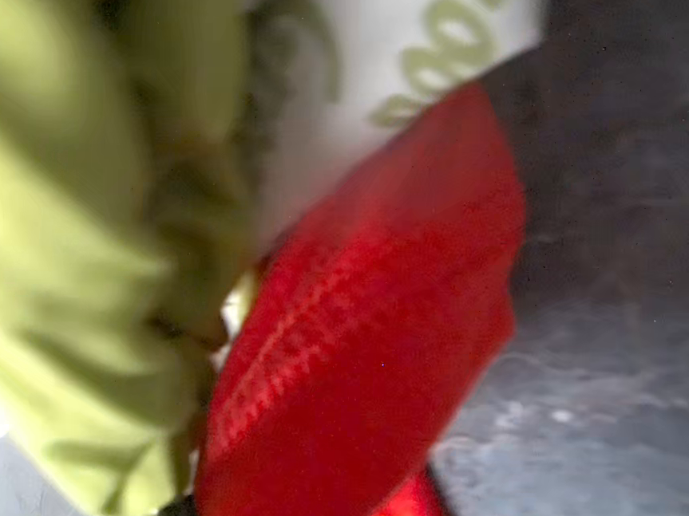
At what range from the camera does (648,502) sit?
0.111m

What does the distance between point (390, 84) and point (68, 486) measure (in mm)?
76

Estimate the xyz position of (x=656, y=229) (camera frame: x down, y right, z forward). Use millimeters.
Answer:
(-5, 49, 106)

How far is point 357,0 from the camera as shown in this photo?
72 millimetres

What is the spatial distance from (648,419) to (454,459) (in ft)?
0.151

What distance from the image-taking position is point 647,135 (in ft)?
0.345

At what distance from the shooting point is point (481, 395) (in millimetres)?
136

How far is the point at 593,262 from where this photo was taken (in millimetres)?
114

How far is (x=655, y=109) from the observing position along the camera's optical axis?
0.104 metres

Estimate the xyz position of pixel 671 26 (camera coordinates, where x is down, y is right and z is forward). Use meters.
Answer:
(-0.035, 0.050, 0.101)

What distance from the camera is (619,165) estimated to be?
109mm

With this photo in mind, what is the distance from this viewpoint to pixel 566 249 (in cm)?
11.7

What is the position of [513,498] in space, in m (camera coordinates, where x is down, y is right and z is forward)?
(0.047, 0.033, 0.131)

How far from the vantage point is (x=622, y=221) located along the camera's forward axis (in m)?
0.110
